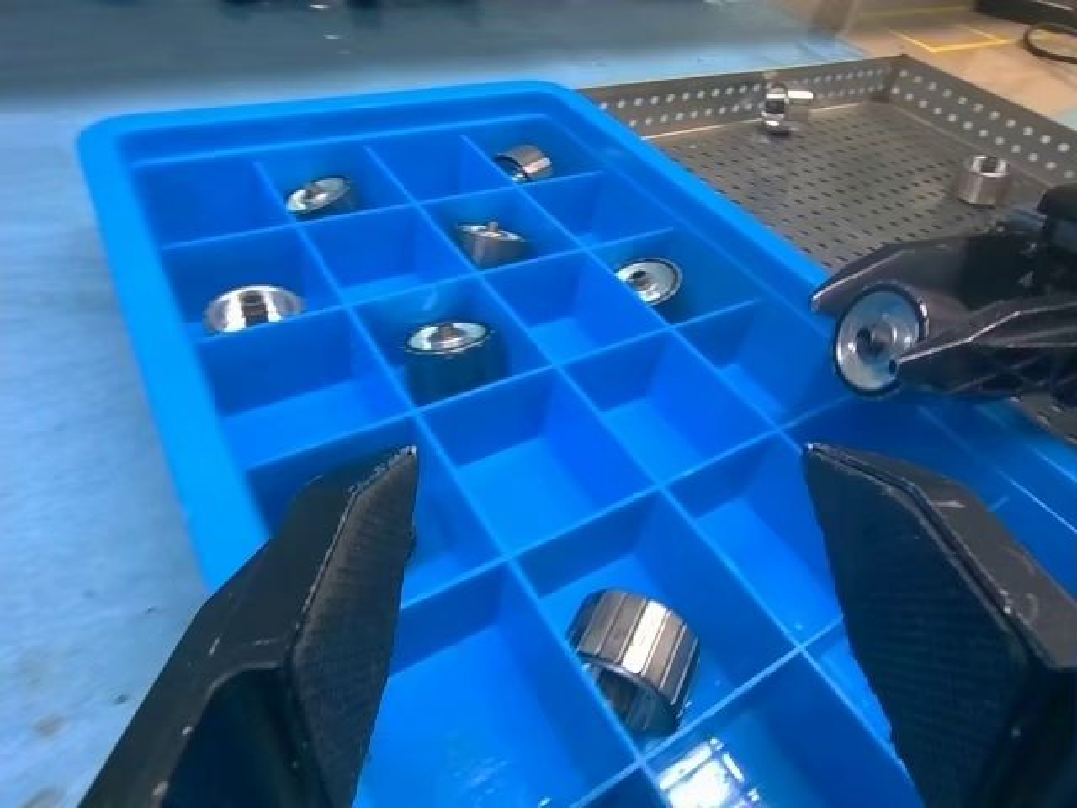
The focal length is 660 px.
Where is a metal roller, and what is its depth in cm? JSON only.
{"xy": [636, 648], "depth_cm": 16.2}
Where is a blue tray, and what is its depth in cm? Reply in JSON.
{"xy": [630, 458], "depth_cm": 20.3}
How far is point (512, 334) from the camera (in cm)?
24.3
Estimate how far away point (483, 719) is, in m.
0.173
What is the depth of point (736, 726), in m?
0.177
